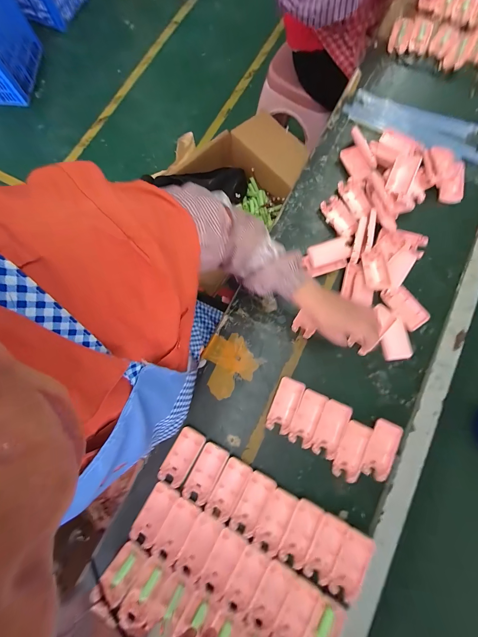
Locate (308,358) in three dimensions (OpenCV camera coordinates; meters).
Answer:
(0.137, 0.076, 0.486)

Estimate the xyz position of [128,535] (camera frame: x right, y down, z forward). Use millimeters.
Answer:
(-186, 365, 424)

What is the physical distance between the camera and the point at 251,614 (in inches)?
16.00

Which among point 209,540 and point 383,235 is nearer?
point 209,540

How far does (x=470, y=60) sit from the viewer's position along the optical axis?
0.608 meters

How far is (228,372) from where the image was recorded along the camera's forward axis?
1.575 feet

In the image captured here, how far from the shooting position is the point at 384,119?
590 mm

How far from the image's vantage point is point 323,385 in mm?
463

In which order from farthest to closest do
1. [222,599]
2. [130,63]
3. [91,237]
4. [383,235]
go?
1. [130,63]
2. [383,235]
3. [222,599]
4. [91,237]

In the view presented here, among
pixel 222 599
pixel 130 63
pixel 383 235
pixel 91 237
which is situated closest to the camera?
pixel 91 237

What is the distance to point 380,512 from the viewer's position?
0.428m

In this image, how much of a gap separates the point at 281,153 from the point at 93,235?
855mm

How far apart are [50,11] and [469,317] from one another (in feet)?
9.707

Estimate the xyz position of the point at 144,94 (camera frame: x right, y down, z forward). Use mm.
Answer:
(-664, -1584, 1701)

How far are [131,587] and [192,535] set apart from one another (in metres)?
0.122

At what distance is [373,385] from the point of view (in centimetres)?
47.2

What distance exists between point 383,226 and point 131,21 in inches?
101.67

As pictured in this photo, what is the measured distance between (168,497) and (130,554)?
0.333 ft

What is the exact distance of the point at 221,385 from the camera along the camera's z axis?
47.4 centimetres

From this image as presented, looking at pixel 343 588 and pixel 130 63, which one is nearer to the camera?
pixel 343 588

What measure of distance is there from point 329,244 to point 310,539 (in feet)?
1.748

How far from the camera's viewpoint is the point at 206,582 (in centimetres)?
41.1

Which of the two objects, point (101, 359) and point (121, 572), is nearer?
point (101, 359)
